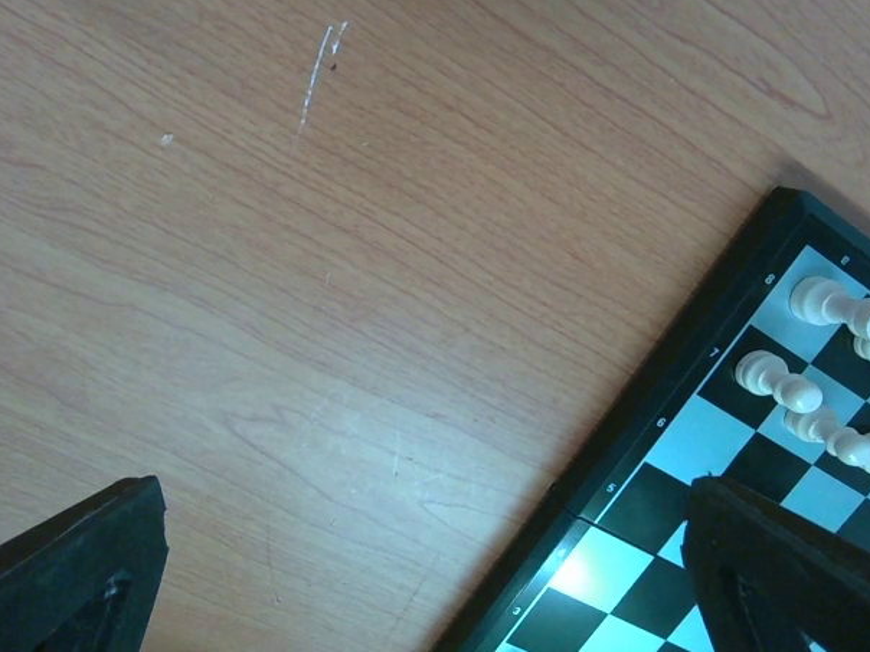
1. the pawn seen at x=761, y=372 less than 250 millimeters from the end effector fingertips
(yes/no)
yes
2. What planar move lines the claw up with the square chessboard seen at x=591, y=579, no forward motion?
right 67 millimeters, then down 122 millimeters
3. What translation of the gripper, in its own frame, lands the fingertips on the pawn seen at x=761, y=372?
right 118 millimeters, then down 31 millimeters, then forward 97 millimeters
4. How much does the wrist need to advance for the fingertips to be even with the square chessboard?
approx. 87 millimeters
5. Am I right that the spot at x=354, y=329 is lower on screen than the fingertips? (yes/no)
no
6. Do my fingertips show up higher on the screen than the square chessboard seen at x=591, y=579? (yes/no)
yes
